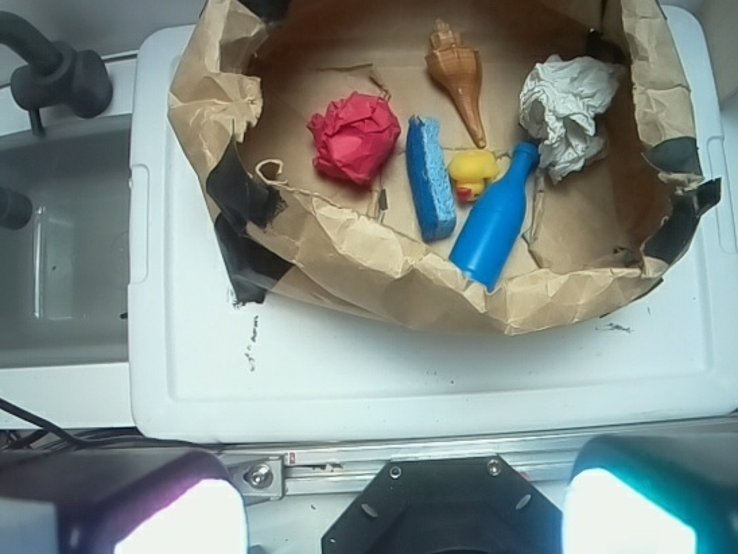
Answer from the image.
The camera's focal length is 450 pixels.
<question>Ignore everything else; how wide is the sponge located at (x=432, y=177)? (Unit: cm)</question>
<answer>2.4 centimetres</answer>
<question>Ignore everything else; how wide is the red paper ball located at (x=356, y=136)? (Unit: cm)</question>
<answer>5.4 centimetres</answer>
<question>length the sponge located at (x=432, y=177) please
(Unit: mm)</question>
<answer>77 millimetres</answer>
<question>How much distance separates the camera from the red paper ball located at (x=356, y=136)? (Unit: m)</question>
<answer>0.253 metres</answer>
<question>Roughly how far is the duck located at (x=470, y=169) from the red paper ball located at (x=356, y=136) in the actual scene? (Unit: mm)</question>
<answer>74 millimetres</answer>
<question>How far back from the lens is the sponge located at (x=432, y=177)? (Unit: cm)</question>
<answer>26.9 centimetres</answer>
